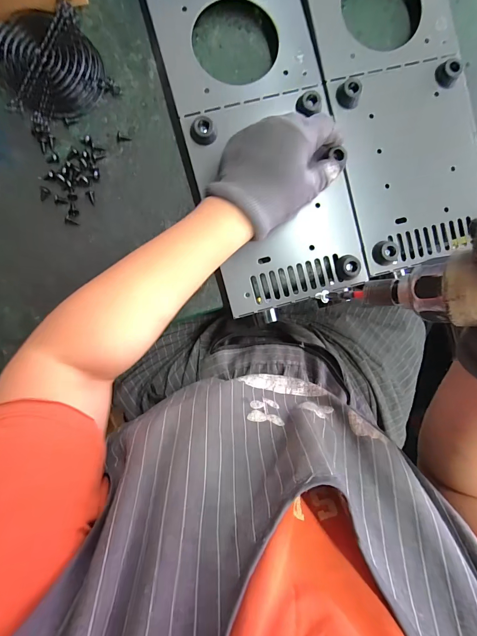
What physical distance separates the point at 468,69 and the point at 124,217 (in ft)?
1.36

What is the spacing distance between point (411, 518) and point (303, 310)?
381 mm

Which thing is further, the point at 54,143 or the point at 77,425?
the point at 54,143

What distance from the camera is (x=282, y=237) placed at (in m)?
0.32

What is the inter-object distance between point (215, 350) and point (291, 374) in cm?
10.1

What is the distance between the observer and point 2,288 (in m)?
0.32

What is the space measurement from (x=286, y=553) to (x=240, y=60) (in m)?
0.44

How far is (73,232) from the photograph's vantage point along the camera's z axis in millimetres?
322

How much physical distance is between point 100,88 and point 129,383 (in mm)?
339

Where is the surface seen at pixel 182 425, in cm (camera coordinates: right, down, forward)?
(-4.3, 8.1, 23.6)

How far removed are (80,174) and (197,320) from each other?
24.6 centimetres

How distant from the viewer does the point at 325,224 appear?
0.33 m

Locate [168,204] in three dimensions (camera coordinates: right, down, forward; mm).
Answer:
(-75, -121, 334)

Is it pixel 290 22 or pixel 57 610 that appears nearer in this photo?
pixel 57 610

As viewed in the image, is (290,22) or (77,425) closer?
(77,425)

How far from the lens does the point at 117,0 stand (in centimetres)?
32.0

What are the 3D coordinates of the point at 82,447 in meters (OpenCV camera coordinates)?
(-0.101, 0.084, 0.202)

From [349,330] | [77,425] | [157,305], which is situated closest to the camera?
[77,425]

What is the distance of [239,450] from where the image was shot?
0.761 ft

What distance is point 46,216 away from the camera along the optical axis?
0.32 metres

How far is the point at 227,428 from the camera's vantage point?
24.3cm

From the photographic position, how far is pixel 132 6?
12.66 inches

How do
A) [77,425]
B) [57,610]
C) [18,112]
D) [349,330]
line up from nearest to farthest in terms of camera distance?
[57,610], [77,425], [18,112], [349,330]
